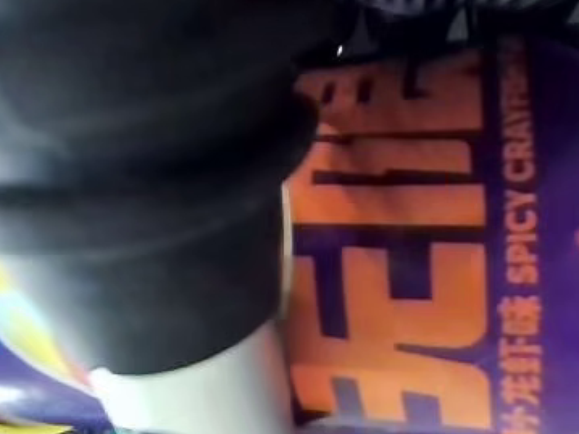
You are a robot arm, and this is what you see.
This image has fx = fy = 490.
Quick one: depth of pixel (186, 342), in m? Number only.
0.06
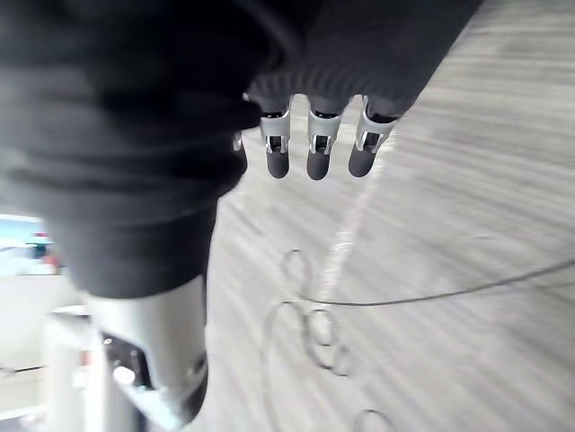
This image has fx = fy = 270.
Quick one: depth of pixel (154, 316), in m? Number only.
0.07
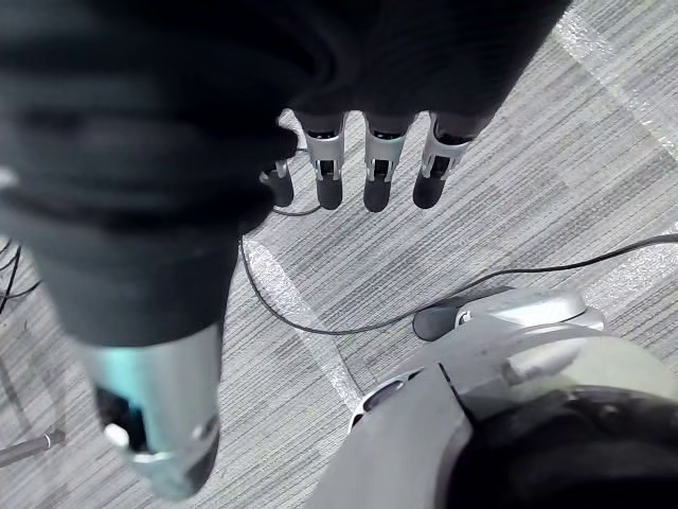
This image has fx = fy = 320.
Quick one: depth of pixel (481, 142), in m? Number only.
0.57
